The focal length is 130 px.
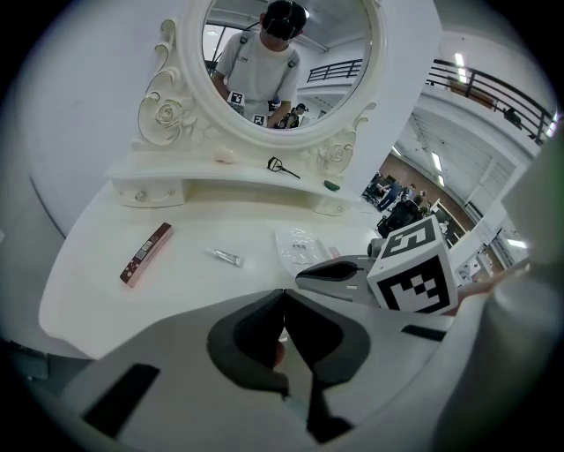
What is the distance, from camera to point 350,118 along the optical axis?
32.9 cm

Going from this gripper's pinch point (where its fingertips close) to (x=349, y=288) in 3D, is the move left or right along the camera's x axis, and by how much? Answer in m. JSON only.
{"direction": "right", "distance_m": 0.068}

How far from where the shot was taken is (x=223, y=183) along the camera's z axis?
37.3 centimetres

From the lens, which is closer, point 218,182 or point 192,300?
point 192,300

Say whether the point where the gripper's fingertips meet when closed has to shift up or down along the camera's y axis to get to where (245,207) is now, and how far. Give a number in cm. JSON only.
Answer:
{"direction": "up", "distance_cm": 10.1}

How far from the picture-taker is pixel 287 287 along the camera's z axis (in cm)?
22.6

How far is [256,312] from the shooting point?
7.0cm

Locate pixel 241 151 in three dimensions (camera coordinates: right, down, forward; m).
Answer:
(-0.110, -0.200, 0.323)

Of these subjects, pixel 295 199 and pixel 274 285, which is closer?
pixel 274 285

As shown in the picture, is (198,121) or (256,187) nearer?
(198,121)

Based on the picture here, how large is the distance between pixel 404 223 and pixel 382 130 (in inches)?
107.77

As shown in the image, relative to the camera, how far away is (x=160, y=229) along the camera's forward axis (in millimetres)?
191

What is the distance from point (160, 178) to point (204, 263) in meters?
0.185

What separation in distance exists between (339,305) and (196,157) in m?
0.385

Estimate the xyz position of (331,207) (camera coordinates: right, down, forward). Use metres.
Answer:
(0.171, -0.061, 0.441)

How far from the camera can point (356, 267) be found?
161 mm

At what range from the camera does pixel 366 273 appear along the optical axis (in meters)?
0.140

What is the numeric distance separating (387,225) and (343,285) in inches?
124.40

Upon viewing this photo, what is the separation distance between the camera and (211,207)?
30.3cm

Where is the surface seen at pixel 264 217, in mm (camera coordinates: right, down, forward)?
(-45, -21, 342)

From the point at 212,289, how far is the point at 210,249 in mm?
75

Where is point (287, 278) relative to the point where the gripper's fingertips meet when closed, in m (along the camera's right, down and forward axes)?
(0.003, 0.045, 0.129)

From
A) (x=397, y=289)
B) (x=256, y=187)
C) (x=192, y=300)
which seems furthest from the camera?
(x=256, y=187)

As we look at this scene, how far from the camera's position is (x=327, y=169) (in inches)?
17.98

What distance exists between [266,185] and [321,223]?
0.708 feet

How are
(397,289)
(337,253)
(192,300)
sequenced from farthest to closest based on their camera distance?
(337,253)
(192,300)
(397,289)

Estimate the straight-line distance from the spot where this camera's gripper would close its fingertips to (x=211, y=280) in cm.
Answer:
14.8
